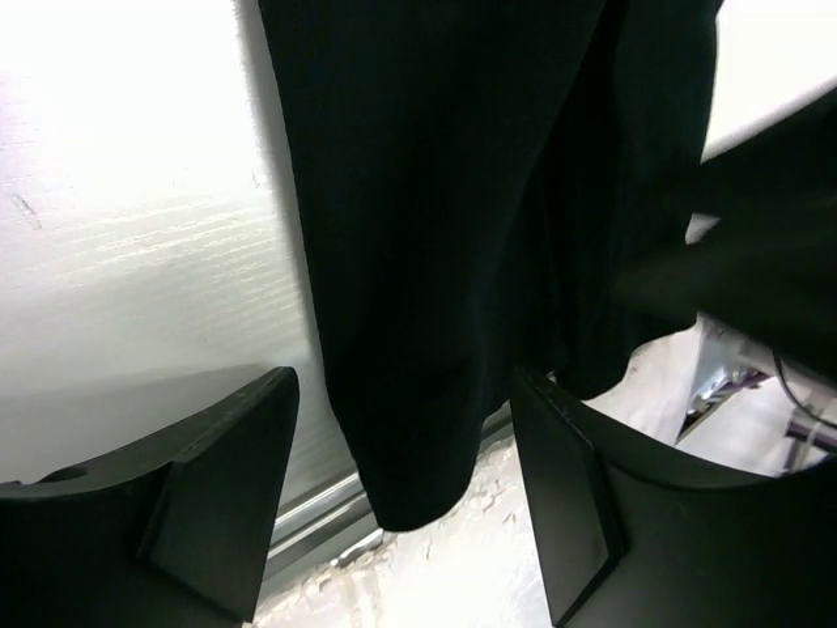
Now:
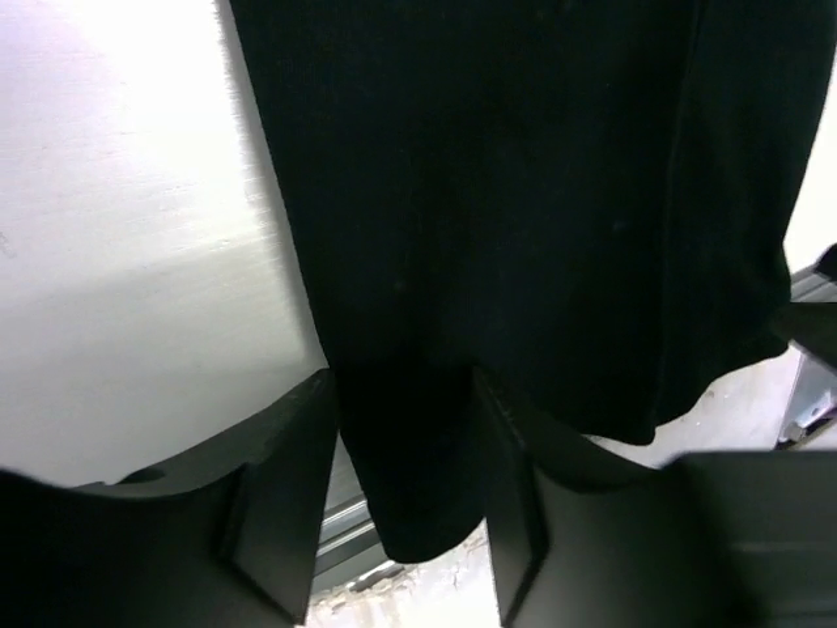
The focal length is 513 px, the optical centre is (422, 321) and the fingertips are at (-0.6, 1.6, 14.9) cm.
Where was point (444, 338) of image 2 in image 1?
[426, 312]
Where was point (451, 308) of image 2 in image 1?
[433, 284]
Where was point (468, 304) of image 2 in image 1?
[446, 280]
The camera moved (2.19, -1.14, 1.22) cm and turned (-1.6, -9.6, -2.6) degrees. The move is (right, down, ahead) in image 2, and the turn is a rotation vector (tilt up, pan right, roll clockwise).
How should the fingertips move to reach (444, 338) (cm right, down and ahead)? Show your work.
Same point in image 1: (426, 312)
Lens distortion: small
Without the rotation = (426, 312) rotated by (1.6, 9.6, 2.6) degrees = (514, 300)
Shift in x = 514 - 444 = 70 px
Pixels from centre = 514 - 422 = 92 px
Depth = (focal length · move right - pixels from centre · move ahead) / shift = (513 · 2.19 - 92 · 1.22) / 70 = (1123.47 - 112.24) / 70 = 1011.23 / 70 = 14.4 cm
Right of the camera = (x - centre x) · depth / focal length = (444 - 422) · 14.4 / 513 = 0.6 cm
Down from the camera = (y - centre y) · depth / focal length = (338 - 321) · 14.4 / 513 = 0.5 cm
From the fingertips = (right, down, depth) - fingertips = (0.6, 0.5, 14.4) - (-0.6, 1.6, 14.9) = (1.2, -1.1, -0.5) cm
Would closing now pinch that exact spot? maybe
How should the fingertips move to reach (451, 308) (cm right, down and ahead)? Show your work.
Same point in image 1: (433, 284)
Lens distortion: small
Without the rotation = (433, 284) rotated by (1.6, 9.6, 2.6) degrees = (522, 271)
Shift in x = 522 - 451 = 71 px
Pixels from centre = 522 - 422 = 100 px
Depth = (focal length · move right - pixels from centre · move ahead) / shift = (513 · 2.19 - 100 · 1.22) / 71 = (1123.47 - 122) / 71 = 1001.47 / 71 = 14.1 cm
Right of the camera = (x - centre x) · depth / focal length = (451 - 422) · 14.1 / 513 = 0.8 cm
Down from the camera = (y - centre y) · depth / focal length = (308 - 321) · 14.1 / 513 = -0.4 cm
From the fingertips = (right, down, depth) - fingertips = (0.8, -0.4, 14.1) - (-0.6, 1.6, 14.9) = (1.4, -2.0, -0.8) cm
Would closing now pinch that exact spot? no
